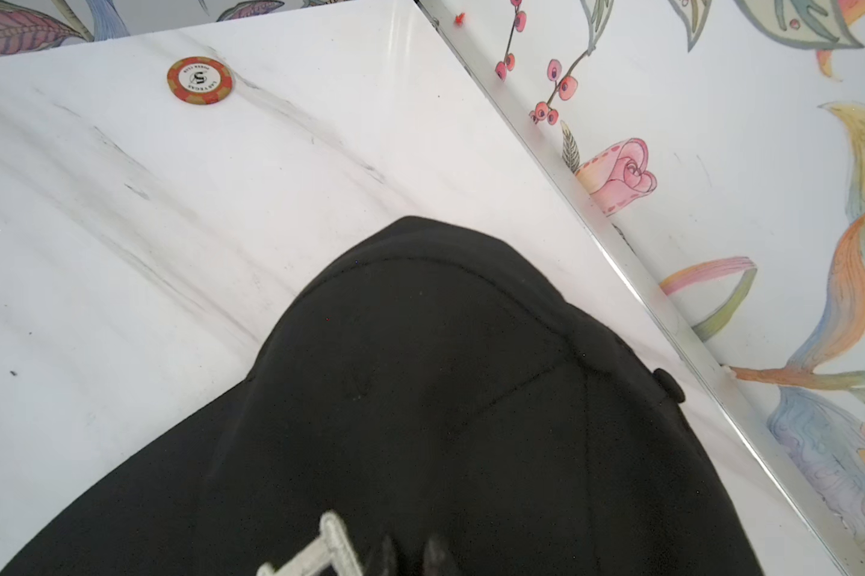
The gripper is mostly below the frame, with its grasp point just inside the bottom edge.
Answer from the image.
What's the horizontal offset of the orange poker chip from the tool tip in this view?
0.144 metres left
Ignoring left-right and up-down, how far ahead of the fingers along the gripper's axis is the orange poker chip?
about 0.254 metres
